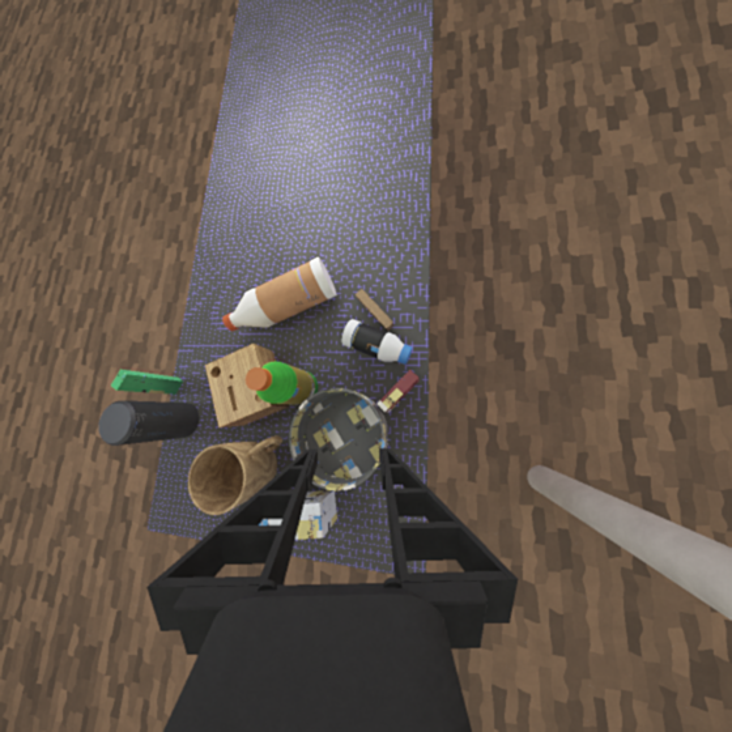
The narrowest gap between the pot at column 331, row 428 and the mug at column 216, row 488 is 2.2 cm.
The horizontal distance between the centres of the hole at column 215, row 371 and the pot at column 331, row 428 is 23.5 cm.
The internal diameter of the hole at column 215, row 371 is 2.0 cm.
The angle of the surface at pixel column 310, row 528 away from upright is 90 deg.
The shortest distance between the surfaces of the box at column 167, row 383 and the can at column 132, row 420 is 2.5 cm.
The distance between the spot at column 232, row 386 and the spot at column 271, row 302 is 15.2 cm.
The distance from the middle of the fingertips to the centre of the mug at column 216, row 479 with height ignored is 24.9 cm.
